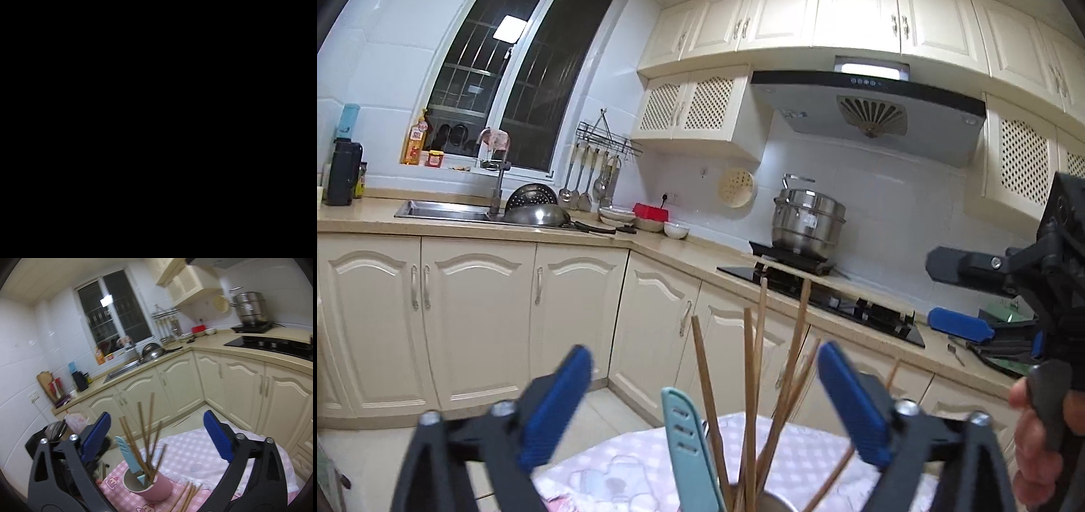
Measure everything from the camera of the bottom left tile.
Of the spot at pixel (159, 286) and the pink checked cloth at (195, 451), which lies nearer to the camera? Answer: Between the spot at pixel (159, 286) and the pink checked cloth at (195, 451), the lens is nearest to the pink checked cloth at (195, 451).
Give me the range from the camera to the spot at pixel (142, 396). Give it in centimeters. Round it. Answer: From the lens, the spot at pixel (142, 396) is about 120 centimeters away.
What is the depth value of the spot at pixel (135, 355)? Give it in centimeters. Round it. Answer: The spot at pixel (135, 355) sits 165 centimeters from the camera.
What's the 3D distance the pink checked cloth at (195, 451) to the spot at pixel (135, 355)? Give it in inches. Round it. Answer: In the real scene, the pink checked cloth at (195, 451) and the spot at pixel (135, 355) are separated by 59 inches, point to point.
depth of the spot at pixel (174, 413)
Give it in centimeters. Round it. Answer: Looking through the camera, the spot at pixel (174, 413) is about 137 centimeters away.
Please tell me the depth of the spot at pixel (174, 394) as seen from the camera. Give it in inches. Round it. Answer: The range from the camera to the spot at pixel (174, 394) is 51 inches.
